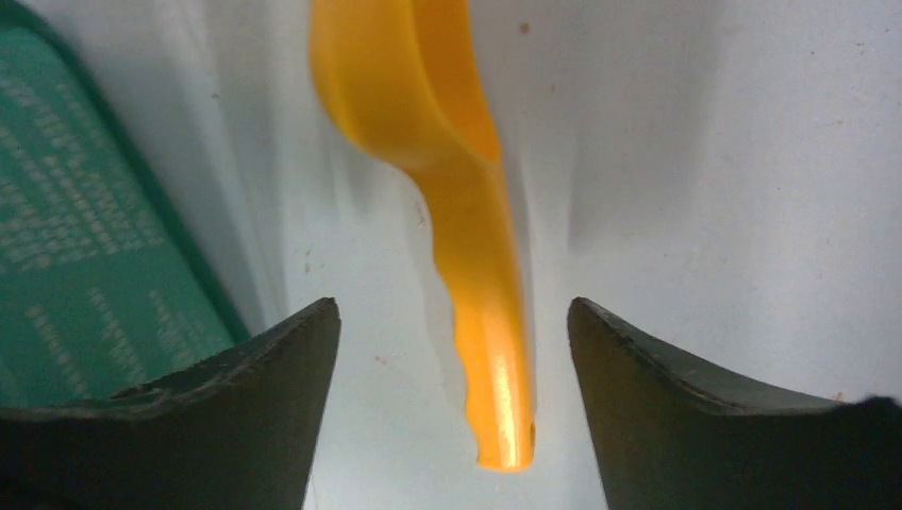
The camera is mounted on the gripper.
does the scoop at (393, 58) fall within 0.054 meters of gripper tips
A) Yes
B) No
B
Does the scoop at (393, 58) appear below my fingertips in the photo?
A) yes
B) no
B
